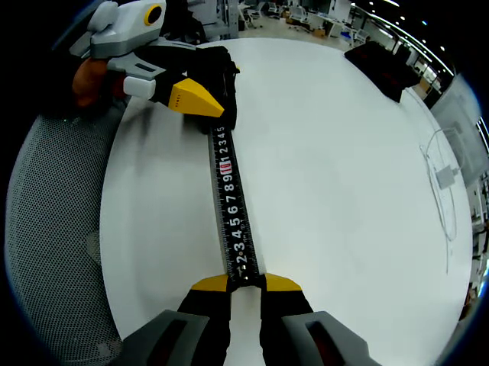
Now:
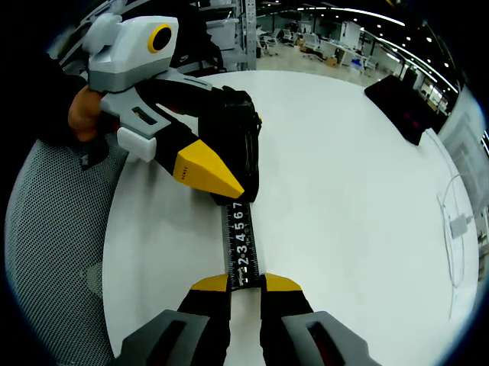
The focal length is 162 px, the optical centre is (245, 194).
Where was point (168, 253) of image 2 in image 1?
[162, 184]
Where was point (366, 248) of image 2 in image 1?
[345, 174]
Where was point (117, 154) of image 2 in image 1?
[112, 118]
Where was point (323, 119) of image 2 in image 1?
[300, 74]
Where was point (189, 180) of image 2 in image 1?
[181, 107]
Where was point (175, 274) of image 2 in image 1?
[168, 201]
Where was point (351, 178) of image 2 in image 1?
[326, 117]
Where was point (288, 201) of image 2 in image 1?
[267, 132]
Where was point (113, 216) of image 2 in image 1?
[110, 168]
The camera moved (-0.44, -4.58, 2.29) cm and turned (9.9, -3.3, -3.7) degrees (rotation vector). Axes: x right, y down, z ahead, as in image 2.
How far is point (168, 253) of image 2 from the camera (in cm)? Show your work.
Same point in image 1: (162, 184)
Lens distortion: too large to triangulate
Depth by eye ≈ 13.6 cm
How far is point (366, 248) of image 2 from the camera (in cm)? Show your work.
Same point in image 1: (345, 174)
Lens distortion: too large to triangulate
Depth by eye ≈ 13.0 cm
